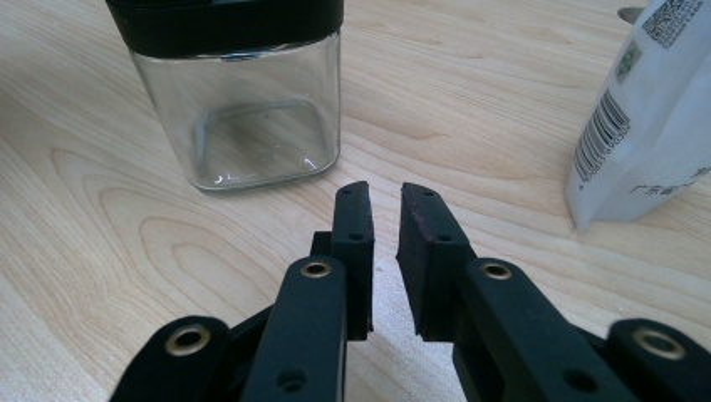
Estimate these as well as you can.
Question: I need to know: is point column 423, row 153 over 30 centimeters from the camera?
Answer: no

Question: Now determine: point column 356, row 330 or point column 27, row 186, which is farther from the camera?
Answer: point column 27, row 186

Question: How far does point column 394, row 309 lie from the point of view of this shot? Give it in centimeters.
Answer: about 12.9 centimeters

